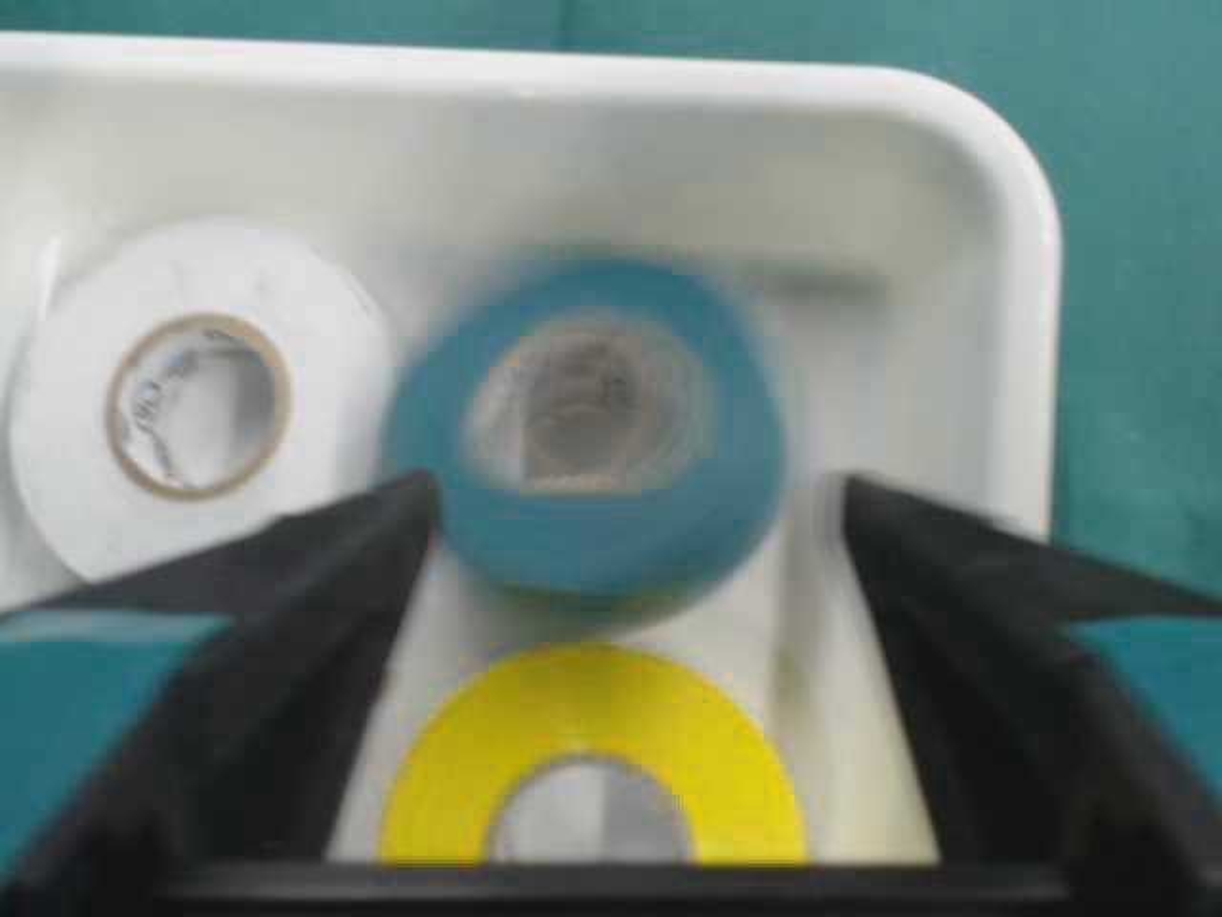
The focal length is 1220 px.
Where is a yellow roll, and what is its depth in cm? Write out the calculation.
Location: (590, 696)
Opposite edges: (408, 752), (776, 754)
Size in pixels = sqrt((776 - 408)^2 + (754 - 752)^2) = 368 px
Physical size: about 6.3 cm
Depth = focal length * physical size / size in pixels = 1220 * 6.3 / 368 = 20.9 cm
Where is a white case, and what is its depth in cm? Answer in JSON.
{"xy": [575, 77], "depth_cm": 19.8}
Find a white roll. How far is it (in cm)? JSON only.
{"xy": [285, 287], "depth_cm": 22.4}
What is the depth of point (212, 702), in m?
0.100
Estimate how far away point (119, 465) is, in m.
0.221
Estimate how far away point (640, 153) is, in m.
0.208
